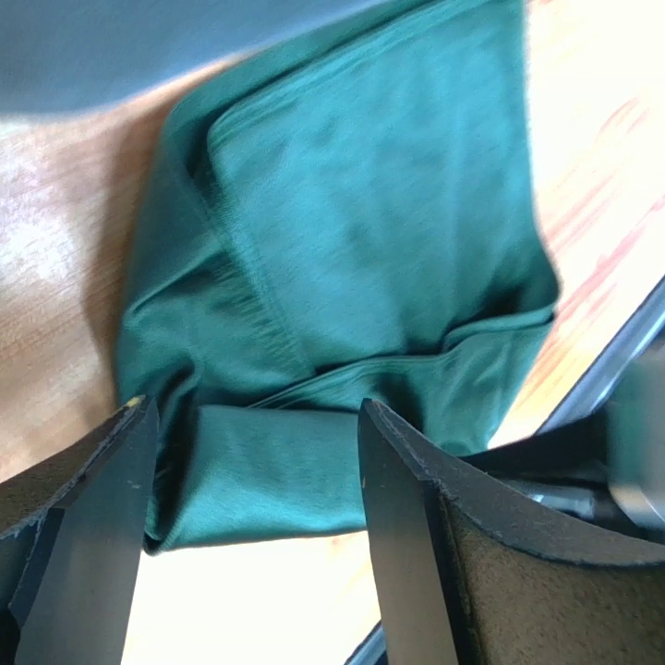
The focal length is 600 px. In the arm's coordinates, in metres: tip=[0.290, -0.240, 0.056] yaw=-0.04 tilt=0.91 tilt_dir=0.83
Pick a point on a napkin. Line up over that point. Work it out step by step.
Napkin: pixel (355, 207)
Where the gripper would land: (153, 369)
Gap right in the image: about 0.092 m
Gap up in the image: about 0.050 m
Image right, in the arm's axes = (cos(yaw), sin(yaw)) = (cos(-0.04), sin(-0.04)) = (0.999, -0.040)
Image up, in the arm's axes = (-sin(yaw), cos(yaw)) = (0.040, 0.999)
Move = gap right * image right + gap up * image up = 0.092 * (0.999, -0.040) + 0.050 * (0.040, 0.999) = (0.094, 0.046) m
New position = tip + move = (0.290, -0.240) + (0.094, 0.046) = (0.384, -0.194) m
Distance to move = sqrt(0.094^2 + 0.046^2) = 0.105 m
Already lined up (within 0.02 m)? 0.105 >= 0.02, so no
